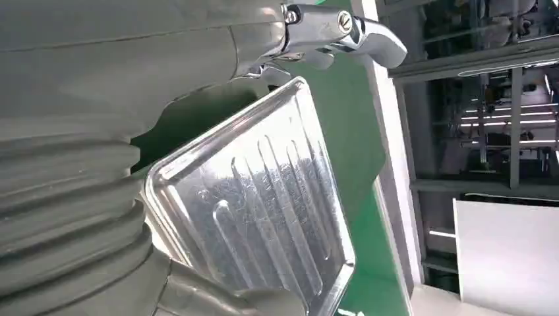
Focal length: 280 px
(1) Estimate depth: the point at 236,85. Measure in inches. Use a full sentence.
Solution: The point at 236,85 appears at a camera distance of 14.4 in.
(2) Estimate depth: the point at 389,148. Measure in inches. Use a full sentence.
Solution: The point at 389,148 appears at a camera distance of 104.0 in.
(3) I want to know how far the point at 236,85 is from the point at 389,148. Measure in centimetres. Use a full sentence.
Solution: The real-world distance between the point at 236,85 and the point at 389,148 is approximately 250.4 cm.
